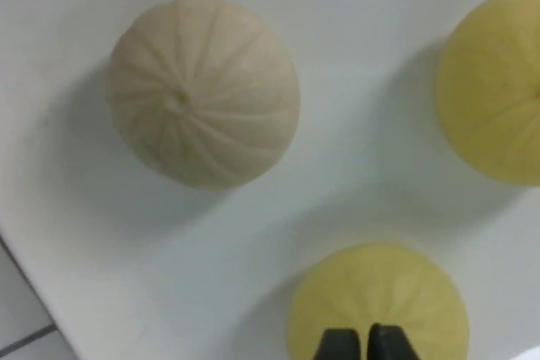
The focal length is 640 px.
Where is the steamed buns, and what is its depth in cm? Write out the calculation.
Position in the image: (202, 93)
Edges: (118, 42), (290, 142)
Apparent span = sqrt((290 - 118)**2 + (142 - 42)**2) = 199 px
Actual span ~ 4.9 cm
Distance = focal length * actual span / apparent span = 640 * 4.9 / 199 = 15.8 cm
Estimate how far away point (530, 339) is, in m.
0.219
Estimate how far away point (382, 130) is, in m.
0.201
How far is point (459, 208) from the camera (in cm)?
20.9
